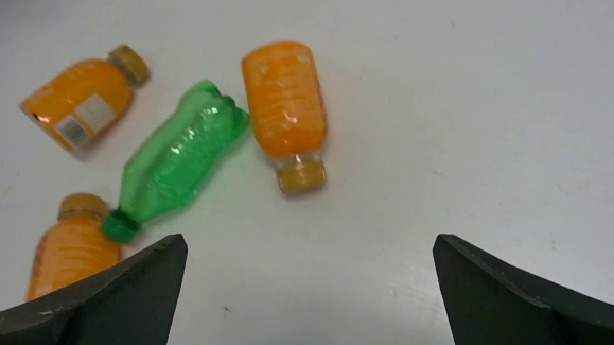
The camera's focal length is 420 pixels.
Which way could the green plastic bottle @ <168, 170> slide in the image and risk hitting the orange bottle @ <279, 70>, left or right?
right
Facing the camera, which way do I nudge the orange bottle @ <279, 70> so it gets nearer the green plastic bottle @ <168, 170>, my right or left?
right
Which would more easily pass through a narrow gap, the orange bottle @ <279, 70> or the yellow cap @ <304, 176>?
the yellow cap
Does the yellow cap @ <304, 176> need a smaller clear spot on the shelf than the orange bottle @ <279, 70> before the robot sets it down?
yes
